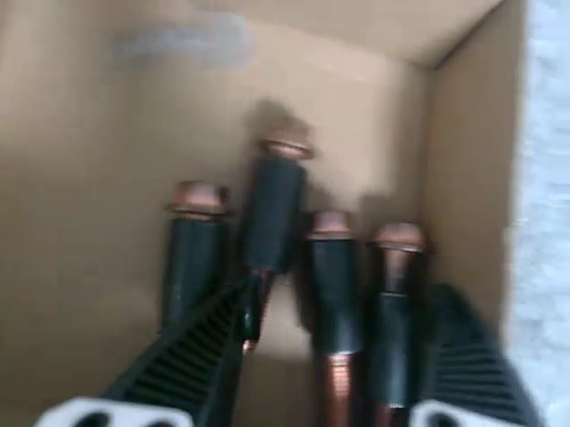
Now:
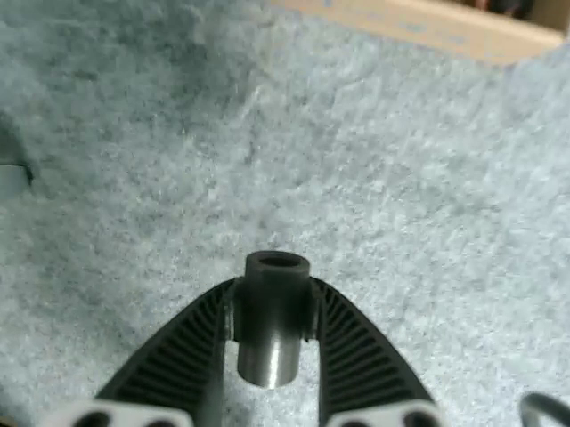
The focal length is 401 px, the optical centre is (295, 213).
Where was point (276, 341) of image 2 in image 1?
moved
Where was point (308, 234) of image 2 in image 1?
out of view
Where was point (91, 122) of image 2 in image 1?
out of view
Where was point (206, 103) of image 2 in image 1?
out of view
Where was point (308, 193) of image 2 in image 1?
out of view
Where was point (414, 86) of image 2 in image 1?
out of view
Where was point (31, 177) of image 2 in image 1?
out of view
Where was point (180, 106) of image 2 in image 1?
out of view
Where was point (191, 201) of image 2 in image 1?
out of view
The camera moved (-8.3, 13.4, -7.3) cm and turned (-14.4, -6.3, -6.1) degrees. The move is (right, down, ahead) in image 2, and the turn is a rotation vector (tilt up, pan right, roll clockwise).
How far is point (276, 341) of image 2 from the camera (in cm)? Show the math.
Same point in image 1: it moved, so can't triangulate
Depth by eye ≈ 11.4 cm
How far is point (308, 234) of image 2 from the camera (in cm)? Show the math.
Same point in image 1: out of view, so can't triangulate
Depth by eye ≈ 23.9 cm
